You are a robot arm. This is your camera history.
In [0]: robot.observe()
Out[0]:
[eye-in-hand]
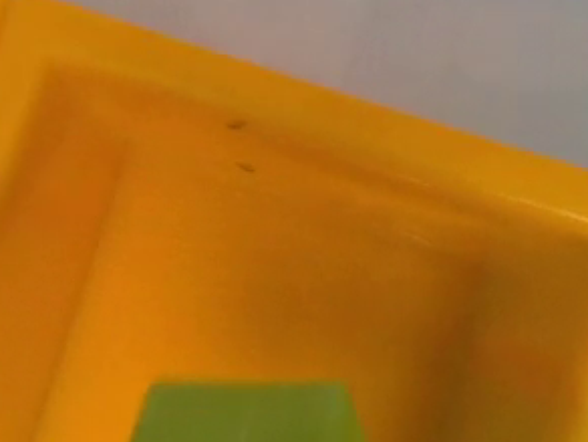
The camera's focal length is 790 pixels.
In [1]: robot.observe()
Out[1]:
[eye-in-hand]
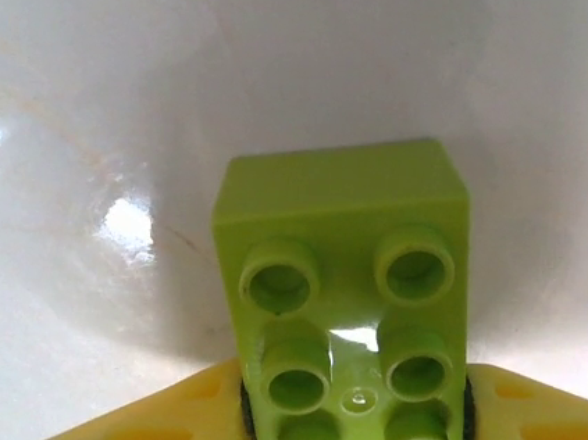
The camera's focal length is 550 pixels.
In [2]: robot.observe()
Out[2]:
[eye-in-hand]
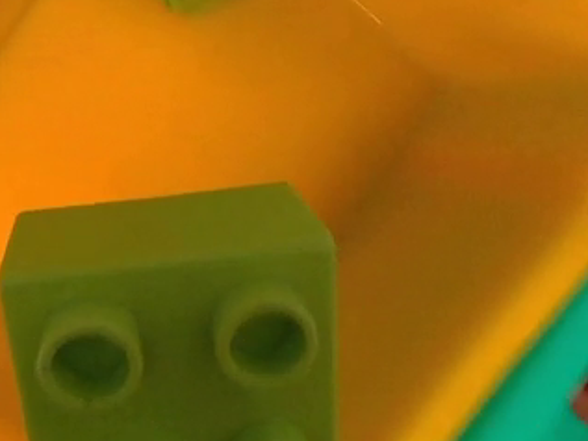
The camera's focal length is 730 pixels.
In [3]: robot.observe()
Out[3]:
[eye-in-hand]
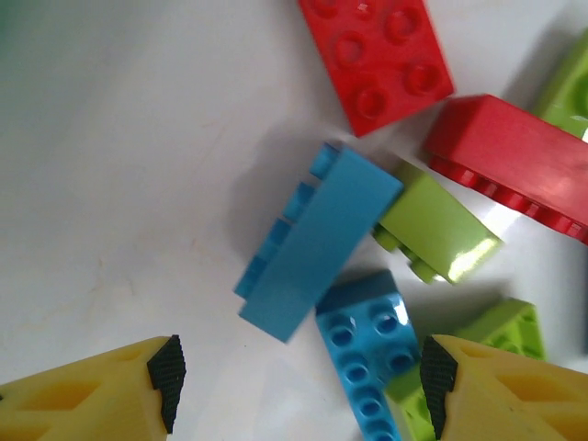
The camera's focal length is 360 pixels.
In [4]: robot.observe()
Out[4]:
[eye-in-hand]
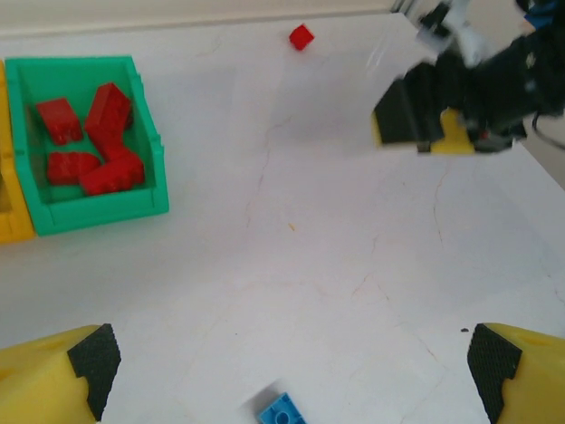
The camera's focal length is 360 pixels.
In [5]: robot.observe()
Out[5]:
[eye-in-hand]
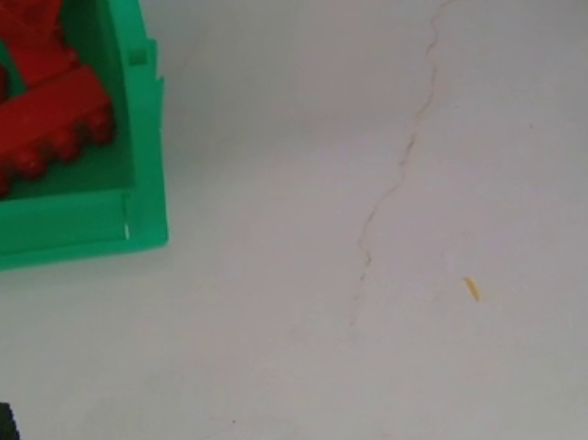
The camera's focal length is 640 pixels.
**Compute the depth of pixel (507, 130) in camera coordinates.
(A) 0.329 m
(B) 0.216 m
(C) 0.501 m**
A

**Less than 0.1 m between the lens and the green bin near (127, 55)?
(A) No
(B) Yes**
A

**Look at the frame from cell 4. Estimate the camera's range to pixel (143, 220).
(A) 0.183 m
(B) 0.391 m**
B

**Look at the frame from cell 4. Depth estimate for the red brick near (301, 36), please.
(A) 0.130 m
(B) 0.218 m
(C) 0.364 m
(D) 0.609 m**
D

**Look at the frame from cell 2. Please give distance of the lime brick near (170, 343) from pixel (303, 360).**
0.013 m

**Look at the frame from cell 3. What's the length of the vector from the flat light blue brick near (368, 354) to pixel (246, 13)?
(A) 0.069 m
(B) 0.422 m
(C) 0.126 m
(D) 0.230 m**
C

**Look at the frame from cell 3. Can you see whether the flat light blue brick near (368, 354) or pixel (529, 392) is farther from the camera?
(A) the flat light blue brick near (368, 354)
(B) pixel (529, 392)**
A

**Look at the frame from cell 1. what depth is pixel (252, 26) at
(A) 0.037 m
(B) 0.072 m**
B

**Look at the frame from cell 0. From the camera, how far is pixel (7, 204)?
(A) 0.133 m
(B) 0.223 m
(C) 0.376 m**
A

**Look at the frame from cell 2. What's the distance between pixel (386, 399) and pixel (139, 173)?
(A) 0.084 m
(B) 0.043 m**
A

